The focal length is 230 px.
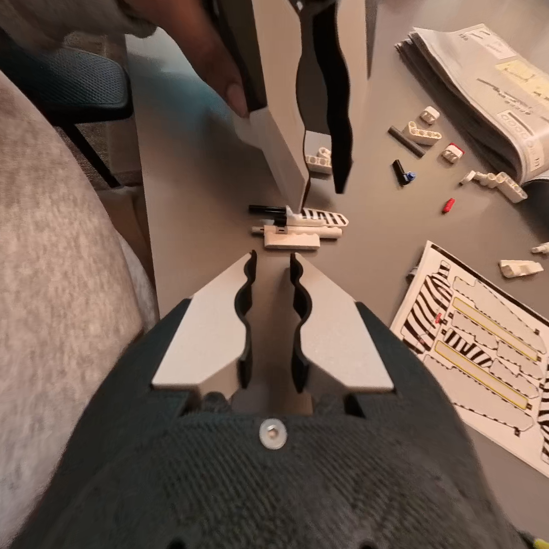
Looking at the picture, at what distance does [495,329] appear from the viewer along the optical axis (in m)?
0.17

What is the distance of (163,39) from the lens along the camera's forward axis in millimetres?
198

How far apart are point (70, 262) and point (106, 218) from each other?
1.62 inches

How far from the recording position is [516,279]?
0.614ft

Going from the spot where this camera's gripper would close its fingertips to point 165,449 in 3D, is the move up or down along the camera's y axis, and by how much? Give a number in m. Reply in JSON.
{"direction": "down", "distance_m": 0.050}

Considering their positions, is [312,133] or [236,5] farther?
[312,133]

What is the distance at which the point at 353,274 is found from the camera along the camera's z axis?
0.546ft

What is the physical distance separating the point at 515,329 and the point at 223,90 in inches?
10.14

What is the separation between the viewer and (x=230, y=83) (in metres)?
0.12

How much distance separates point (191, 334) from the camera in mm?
78

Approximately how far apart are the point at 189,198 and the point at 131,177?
0.91m

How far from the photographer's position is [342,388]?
0.06 m

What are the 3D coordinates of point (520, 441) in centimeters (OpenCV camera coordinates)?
(16.1, 10.9, 15.0)

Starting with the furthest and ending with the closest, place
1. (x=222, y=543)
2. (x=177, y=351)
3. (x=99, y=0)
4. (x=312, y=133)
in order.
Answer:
(x=312, y=133), (x=99, y=0), (x=177, y=351), (x=222, y=543)

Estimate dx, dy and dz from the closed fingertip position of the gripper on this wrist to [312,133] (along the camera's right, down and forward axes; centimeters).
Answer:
(3.2, -10.6, 4.4)

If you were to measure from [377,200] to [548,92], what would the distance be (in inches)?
9.21

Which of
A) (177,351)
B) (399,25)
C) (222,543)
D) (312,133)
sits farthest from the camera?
(399,25)

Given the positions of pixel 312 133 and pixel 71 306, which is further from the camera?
pixel 312 133

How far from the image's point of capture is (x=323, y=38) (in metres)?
0.12

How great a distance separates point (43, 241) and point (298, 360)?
14.0cm

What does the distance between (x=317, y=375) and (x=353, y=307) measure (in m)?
0.03

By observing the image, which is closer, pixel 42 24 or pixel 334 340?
pixel 334 340

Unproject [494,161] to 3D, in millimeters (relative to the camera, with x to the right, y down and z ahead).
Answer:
(206, -106, 216)

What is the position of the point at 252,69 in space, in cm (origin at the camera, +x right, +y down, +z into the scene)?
(-1.0, -8.8, 9.9)

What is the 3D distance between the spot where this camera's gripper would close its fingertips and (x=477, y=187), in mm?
204

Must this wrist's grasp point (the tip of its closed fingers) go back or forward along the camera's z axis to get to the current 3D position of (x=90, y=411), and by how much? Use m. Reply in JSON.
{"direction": "back", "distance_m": 0.096}

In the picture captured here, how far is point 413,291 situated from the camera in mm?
165
